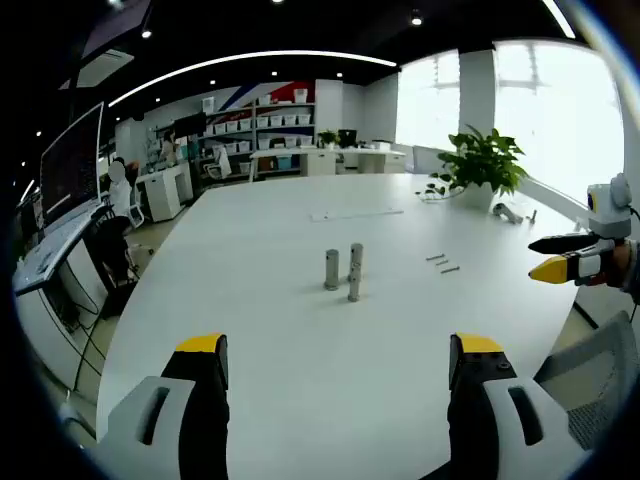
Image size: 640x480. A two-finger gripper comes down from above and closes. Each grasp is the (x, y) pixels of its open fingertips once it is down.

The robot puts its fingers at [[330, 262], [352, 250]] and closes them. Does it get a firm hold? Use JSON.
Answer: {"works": false, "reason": "misses"}

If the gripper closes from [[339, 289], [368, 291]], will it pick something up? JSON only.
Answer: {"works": false, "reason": "blocked"}

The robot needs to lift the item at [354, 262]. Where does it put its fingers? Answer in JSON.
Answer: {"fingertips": [[347, 271], [368, 258]]}

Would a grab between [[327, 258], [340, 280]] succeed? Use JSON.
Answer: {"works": true}

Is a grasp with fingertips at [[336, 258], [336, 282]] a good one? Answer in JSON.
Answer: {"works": true}

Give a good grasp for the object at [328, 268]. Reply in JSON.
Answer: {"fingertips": [[313, 270], [350, 268]]}

